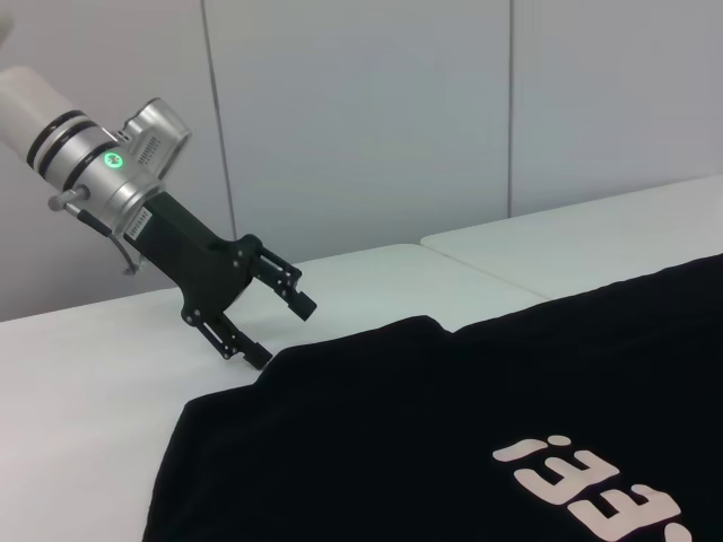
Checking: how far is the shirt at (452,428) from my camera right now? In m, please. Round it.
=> 0.45 meters
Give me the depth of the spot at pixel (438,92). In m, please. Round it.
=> 0.92 meters
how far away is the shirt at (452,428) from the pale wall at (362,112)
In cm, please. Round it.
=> 55 centimeters
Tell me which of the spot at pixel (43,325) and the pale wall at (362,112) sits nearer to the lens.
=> the spot at pixel (43,325)
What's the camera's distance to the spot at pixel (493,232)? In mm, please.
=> 900 millimeters
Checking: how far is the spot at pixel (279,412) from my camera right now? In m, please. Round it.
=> 0.47 meters
